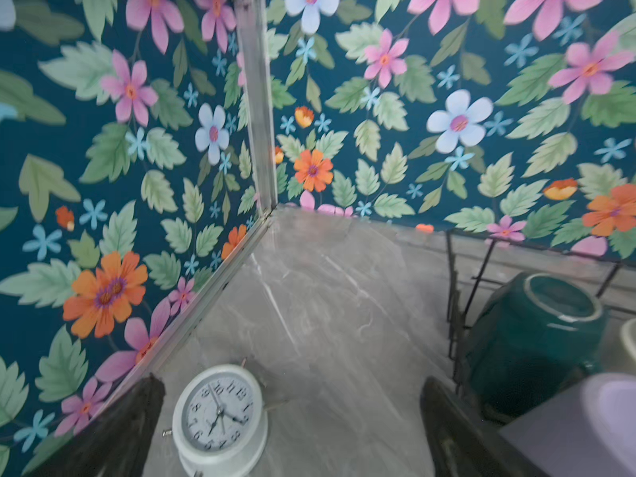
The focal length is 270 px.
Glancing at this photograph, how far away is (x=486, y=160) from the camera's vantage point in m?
0.481

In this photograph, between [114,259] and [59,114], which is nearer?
[59,114]

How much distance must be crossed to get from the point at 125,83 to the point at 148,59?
4.5 centimetres

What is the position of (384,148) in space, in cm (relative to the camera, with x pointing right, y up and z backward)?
(11.9, 15.6, -51.6)

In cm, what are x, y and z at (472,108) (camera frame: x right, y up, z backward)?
(23.8, 19.0, -44.9)

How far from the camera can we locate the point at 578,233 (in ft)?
1.640

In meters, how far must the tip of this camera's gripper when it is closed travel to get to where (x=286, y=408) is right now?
0.225

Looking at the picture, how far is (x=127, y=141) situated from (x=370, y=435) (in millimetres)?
401

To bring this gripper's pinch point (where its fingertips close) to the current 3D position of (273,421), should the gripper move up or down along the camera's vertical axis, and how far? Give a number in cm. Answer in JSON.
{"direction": "down", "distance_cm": 12.6}

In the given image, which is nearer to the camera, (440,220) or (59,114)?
(59,114)

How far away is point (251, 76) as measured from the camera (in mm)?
484

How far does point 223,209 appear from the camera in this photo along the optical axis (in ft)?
1.643

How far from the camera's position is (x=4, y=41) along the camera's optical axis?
7.23 inches

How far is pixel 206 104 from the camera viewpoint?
408 mm

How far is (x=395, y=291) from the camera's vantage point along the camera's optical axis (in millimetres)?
421

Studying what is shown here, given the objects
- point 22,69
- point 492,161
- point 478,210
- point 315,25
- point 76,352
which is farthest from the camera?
point 478,210

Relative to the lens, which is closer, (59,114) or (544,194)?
(59,114)

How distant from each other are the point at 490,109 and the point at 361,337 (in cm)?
38.1

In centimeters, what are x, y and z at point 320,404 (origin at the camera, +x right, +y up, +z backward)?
(0.1, -16.8, -28.7)

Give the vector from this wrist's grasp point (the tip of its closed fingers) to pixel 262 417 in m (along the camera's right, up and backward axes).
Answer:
(-0.042, -0.104, -0.150)

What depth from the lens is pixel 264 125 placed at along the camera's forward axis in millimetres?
536

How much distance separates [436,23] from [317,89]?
0.196 metres

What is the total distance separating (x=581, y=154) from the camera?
0.444 metres

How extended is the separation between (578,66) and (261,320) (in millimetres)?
531

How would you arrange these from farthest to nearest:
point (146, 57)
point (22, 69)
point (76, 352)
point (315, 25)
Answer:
point (315, 25) → point (146, 57) → point (76, 352) → point (22, 69)

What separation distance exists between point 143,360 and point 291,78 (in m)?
0.505

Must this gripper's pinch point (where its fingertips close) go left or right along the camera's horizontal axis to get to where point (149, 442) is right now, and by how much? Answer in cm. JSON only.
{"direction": "left", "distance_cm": 4.4}
